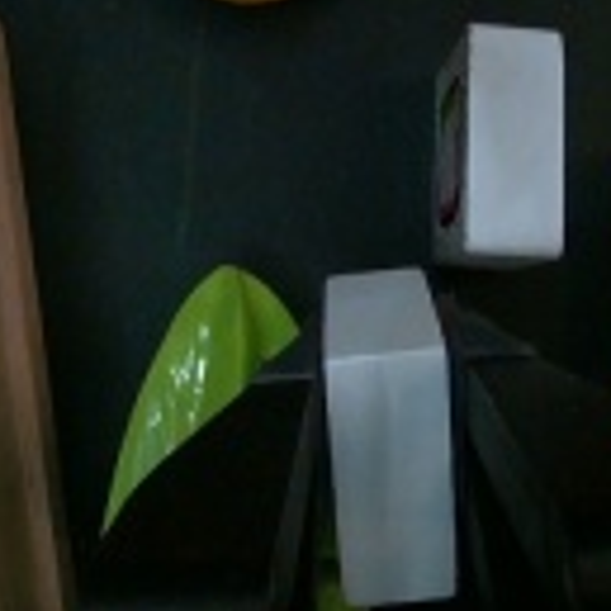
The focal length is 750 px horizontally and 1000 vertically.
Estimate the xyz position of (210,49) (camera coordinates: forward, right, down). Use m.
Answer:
(0.177, -0.022, -0.046)

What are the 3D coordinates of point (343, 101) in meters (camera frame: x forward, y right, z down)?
(0.177, 0.009, -0.037)

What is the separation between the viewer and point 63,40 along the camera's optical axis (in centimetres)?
17.7

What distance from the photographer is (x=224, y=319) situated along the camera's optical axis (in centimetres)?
15.0

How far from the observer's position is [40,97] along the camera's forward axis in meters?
0.18

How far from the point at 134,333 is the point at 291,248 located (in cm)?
3.9

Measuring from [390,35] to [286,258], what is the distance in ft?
0.16

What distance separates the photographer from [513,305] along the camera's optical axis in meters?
0.18

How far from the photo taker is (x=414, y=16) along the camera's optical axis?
0.18 meters

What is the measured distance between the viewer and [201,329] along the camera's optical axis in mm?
151

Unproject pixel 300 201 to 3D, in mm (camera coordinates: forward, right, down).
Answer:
(177, -1, -19)

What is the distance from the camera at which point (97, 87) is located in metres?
0.18

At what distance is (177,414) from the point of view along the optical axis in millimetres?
149

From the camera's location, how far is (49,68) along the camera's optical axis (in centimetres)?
17.7
